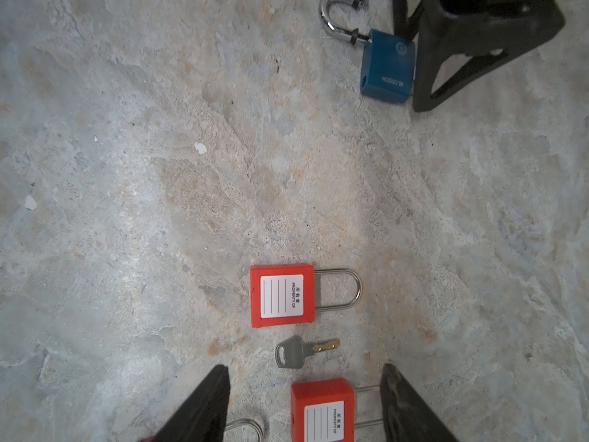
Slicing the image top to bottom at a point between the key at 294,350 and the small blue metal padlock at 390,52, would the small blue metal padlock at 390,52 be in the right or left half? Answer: Right.
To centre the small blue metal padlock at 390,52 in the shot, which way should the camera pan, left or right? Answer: Right.
